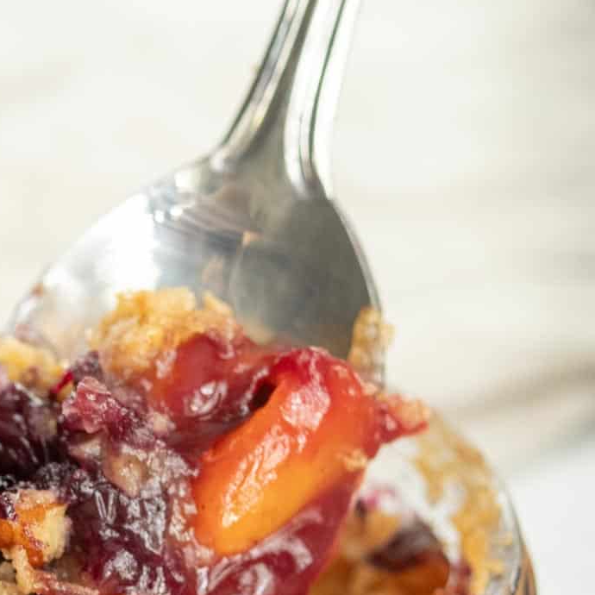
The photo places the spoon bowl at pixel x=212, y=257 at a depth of 24.7 cm.
